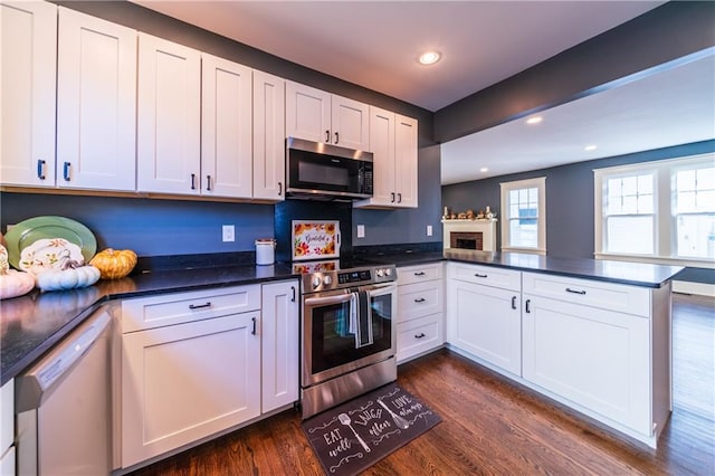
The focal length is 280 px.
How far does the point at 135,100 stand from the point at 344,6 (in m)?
1.32

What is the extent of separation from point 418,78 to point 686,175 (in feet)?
17.9

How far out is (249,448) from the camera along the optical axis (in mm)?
1555

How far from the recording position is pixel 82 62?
4.64 ft

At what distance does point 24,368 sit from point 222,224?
144cm

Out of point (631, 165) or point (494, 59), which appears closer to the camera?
point (494, 59)

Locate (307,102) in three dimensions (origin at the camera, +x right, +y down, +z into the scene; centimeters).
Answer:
(-38, -104, 212)

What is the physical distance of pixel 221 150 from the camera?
5.92 feet

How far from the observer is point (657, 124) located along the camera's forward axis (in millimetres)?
3693

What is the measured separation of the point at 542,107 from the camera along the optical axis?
2.24 metres

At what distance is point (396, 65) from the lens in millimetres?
2268

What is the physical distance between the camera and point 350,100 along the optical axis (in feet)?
7.70

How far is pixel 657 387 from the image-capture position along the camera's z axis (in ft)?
5.16

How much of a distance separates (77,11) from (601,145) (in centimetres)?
639

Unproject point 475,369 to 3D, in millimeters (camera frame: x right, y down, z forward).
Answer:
(1022, 1139, 2396)

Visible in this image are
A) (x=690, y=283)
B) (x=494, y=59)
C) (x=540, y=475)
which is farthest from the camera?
(x=690, y=283)

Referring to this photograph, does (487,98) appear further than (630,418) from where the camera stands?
Yes

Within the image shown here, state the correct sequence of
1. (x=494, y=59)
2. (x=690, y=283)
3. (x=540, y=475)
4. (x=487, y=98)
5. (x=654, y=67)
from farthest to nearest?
(x=690, y=283) > (x=487, y=98) > (x=494, y=59) > (x=654, y=67) > (x=540, y=475)

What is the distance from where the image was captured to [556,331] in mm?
1883

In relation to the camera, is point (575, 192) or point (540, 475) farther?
point (575, 192)

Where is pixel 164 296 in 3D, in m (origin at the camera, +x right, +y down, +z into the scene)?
(-0.96, 0.29, 1.38)

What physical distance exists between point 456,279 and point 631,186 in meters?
5.13

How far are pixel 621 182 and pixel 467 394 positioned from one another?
579cm
